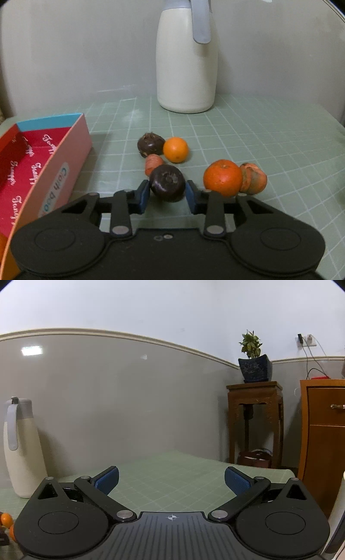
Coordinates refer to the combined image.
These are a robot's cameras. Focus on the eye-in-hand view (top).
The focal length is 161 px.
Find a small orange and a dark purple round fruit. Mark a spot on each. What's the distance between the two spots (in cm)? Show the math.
Small orange: pixel (176, 149), depth ≈ 18.6 cm
Dark purple round fruit: pixel (167, 183), depth ≈ 13.0 cm
Offset in the image plane ≈ 2.8 cm
Depth offset = 18.6 - 13.0 = 5.6 cm
Distance = sqrt(offset in the image plane^2 + depth offset^2) = sqrt(2.8^2 + 5.6^2) = 6.3 cm
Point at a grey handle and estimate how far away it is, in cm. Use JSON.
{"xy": [201, 25], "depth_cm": 17.9}
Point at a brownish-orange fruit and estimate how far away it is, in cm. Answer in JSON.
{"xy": [253, 178], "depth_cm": 14.0}
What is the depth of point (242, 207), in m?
0.075
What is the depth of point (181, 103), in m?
0.299
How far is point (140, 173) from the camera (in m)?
0.187
